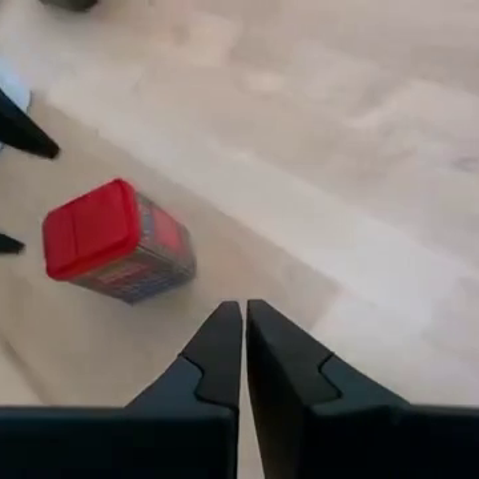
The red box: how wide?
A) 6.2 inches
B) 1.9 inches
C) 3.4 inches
C
